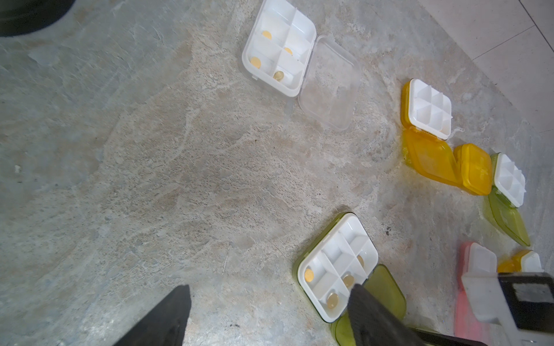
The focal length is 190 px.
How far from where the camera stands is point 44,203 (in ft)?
0.421

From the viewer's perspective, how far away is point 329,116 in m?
0.228

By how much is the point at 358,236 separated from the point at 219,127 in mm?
183

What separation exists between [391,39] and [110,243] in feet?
1.353

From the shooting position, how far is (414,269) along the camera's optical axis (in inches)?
9.82

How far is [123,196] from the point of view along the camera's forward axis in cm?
14.5

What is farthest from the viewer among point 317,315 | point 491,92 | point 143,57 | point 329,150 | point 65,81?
point 491,92

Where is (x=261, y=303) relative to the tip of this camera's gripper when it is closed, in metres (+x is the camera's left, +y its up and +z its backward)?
(0.006, -0.051, -0.078)

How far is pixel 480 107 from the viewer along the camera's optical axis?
370 mm

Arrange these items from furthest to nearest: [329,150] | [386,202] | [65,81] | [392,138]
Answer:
[392,138] → [386,202] → [329,150] → [65,81]

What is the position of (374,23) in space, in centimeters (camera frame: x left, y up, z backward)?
(-15.3, 21.5, -28.0)

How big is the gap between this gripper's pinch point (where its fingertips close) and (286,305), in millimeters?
105

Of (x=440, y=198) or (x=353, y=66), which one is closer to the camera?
(x=353, y=66)

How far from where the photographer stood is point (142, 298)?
0.142 metres

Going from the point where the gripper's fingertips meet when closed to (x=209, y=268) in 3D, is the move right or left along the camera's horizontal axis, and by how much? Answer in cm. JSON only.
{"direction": "left", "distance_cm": 4.9}

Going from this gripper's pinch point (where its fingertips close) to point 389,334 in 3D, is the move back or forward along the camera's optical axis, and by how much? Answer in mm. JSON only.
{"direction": "back", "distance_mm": 31}

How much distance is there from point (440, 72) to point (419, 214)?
24.5 centimetres

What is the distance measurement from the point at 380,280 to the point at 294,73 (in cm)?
23.9

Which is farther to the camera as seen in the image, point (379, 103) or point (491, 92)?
point (491, 92)

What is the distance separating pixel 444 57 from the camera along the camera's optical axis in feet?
1.119

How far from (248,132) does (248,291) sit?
5.34 inches

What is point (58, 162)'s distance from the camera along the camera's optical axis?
133 millimetres

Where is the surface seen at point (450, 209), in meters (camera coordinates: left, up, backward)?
(-0.277, -0.039, -0.294)

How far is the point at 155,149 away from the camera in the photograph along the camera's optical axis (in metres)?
0.156

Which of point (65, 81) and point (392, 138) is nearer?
point (65, 81)

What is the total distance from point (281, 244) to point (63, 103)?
0.651ft

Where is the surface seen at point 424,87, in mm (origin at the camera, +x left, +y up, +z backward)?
(-225, 128, -280)
